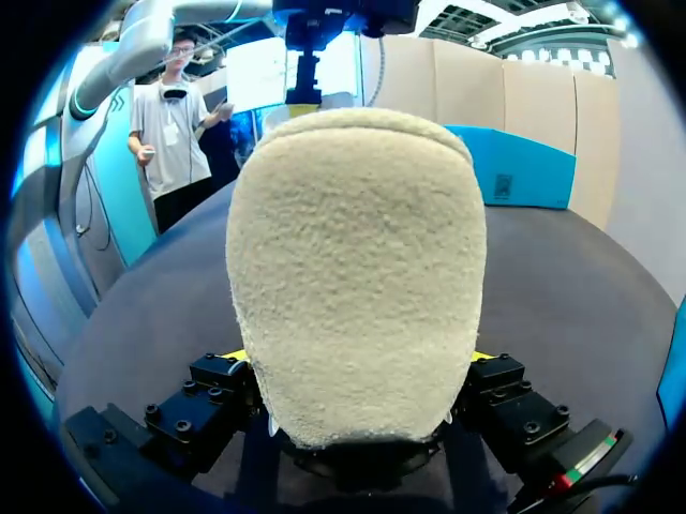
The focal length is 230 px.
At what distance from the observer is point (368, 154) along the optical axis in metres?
0.05

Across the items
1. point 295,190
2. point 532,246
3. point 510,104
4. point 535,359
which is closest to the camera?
point 295,190

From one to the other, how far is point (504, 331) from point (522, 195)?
0.35 meters

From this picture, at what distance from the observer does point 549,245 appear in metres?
0.23

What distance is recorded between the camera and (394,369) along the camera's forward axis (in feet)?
0.17

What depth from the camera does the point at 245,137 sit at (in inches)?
63.87

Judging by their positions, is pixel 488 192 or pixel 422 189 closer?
pixel 422 189

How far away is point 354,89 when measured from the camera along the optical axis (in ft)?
4.49

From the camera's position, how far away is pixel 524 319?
0.456ft

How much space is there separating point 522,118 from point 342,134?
2.49m

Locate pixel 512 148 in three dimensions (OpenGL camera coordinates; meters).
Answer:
(0.271, 0.203, -0.290)

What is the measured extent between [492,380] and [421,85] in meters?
2.17

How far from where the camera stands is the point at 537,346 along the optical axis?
0.12 metres

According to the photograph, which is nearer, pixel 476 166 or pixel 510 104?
pixel 476 166

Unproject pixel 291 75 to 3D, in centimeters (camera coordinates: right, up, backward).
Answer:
(-51.3, 143.2, -121.5)

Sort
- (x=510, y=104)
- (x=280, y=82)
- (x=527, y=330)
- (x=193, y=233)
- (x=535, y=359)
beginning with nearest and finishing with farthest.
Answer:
(x=535, y=359) → (x=527, y=330) → (x=193, y=233) → (x=280, y=82) → (x=510, y=104)

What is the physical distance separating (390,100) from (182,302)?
2032mm

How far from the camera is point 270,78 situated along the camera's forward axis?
47.12 inches

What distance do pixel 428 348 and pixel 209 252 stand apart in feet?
0.98

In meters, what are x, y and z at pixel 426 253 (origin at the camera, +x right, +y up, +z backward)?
(0.016, 0.002, -0.051)

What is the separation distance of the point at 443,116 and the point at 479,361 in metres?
2.18

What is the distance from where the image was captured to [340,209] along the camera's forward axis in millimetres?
47

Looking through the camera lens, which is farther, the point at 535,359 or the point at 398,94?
the point at 398,94
